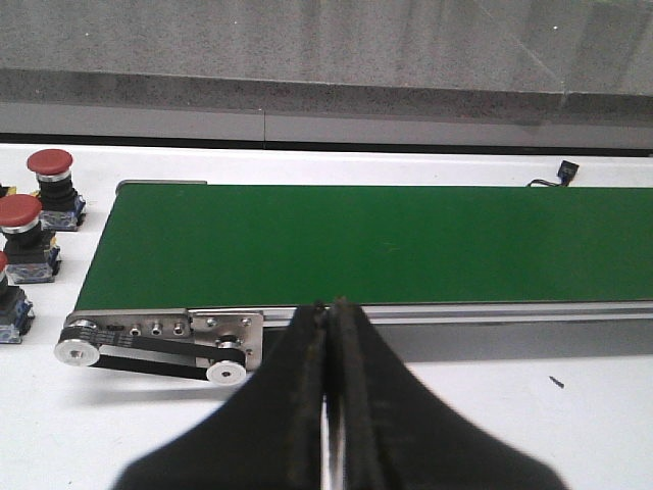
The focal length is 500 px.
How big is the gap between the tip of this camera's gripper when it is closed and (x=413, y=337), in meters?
0.34

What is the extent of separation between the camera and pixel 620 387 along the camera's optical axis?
423 mm

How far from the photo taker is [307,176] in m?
0.62

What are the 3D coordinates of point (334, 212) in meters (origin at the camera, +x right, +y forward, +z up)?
(0.006, 0.451, 0.010)

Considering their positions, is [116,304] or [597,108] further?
[597,108]

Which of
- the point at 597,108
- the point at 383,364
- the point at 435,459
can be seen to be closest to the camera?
the point at 435,459

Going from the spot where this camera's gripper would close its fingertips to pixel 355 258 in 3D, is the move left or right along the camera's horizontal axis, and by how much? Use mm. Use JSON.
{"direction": "right", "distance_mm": 23}

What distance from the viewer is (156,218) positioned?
0.42m

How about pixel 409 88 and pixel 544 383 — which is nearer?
pixel 544 383

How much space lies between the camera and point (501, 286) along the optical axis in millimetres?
397

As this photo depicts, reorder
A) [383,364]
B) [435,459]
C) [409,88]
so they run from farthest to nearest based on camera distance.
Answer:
[409,88] → [383,364] → [435,459]

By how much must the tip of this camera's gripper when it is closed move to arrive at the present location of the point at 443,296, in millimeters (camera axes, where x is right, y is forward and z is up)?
(88, 267, -22)

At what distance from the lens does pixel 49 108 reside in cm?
59.7

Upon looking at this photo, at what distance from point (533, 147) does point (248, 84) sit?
399 millimetres

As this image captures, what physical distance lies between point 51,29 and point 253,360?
0.53 m

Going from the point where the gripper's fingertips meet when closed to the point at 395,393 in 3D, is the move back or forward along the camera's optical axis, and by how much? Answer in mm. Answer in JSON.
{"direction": "back", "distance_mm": 42}

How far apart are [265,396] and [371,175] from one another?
57.0 centimetres

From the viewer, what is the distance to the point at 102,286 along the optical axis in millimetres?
361

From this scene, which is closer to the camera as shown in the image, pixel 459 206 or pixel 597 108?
pixel 459 206

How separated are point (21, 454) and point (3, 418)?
0.113 ft

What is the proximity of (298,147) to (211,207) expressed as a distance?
0.25 meters

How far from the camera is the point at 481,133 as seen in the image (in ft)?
2.23

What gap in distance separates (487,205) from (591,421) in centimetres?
19.7

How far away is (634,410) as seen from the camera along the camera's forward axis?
40.6 centimetres

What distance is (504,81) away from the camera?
648mm

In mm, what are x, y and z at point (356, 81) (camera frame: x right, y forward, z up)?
(35, 612, 174)

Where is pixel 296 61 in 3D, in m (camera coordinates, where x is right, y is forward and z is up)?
(-0.040, 0.642, 0.207)
